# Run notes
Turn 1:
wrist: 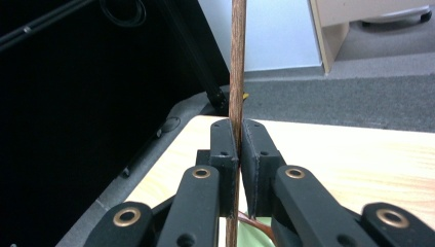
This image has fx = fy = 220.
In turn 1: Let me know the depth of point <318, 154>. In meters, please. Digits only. 0.387
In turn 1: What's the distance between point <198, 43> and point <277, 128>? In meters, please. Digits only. 1.154
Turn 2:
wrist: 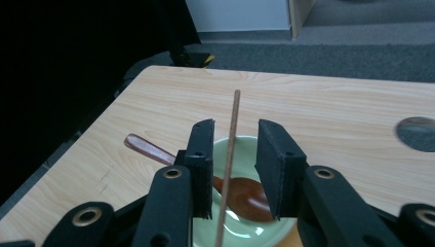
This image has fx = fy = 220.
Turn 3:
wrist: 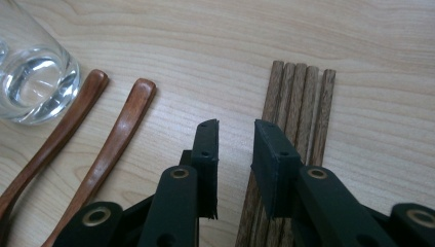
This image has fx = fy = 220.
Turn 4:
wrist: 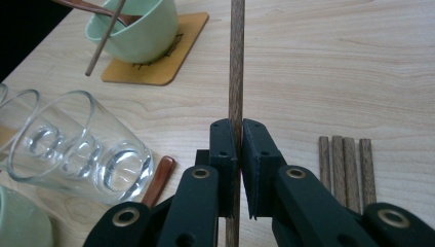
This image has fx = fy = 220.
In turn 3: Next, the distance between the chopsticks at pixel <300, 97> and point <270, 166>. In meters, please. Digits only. 0.073
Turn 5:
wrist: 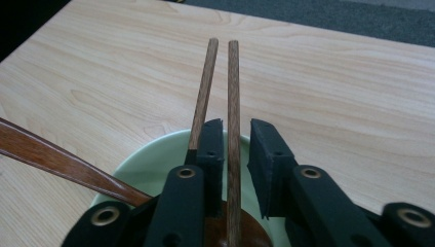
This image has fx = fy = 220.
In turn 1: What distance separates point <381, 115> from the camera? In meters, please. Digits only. 1.069
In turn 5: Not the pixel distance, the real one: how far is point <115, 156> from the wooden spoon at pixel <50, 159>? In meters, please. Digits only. 0.100
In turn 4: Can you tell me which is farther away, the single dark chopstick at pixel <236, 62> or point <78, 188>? point <78, 188>
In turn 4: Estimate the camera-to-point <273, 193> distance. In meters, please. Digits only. 0.077
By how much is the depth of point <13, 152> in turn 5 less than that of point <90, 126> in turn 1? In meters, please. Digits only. 1.162
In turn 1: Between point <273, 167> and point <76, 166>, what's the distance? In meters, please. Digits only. 1.436
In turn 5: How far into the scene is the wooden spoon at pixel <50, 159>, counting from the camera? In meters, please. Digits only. 0.118
